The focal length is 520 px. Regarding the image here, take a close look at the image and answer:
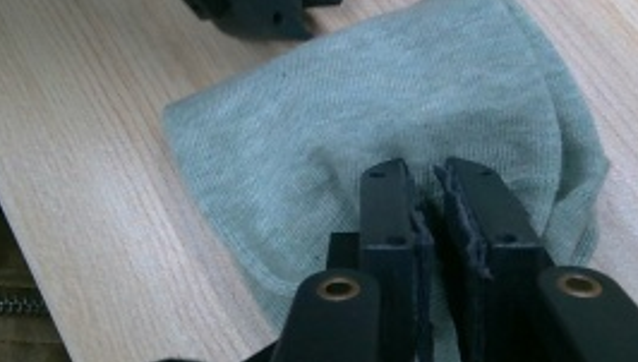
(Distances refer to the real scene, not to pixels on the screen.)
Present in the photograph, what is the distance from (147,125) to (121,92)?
0.52 inches

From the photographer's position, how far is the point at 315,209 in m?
0.090

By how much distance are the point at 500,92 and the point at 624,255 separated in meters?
0.059

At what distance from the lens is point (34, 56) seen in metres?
0.154

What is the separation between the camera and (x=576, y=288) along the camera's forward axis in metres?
0.060

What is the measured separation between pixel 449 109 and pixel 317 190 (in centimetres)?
2.6

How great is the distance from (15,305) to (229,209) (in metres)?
0.117

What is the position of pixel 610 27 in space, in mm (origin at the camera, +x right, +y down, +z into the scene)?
(77, -40, 128)

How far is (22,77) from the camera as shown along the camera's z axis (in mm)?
152

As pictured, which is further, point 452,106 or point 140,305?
point 140,305

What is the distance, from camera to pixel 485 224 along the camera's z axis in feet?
0.222

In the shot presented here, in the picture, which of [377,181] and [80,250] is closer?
[377,181]

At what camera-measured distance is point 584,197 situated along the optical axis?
9.0 centimetres

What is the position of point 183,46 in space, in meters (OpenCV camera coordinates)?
(-0.036, -0.037, 0.147)

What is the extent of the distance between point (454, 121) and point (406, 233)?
0.026 m

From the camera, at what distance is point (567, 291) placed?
0.193ft

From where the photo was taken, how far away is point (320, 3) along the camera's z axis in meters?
0.136

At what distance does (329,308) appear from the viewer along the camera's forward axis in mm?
59

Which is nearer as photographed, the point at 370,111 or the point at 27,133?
the point at 370,111

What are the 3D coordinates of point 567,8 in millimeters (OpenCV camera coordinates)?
(67, -46, 132)

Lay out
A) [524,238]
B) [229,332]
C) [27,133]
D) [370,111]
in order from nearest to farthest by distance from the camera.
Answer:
1. [524,238]
2. [370,111]
3. [229,332]
4. [27,133]

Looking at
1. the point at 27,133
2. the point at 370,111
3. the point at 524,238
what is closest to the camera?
the point at 524,238
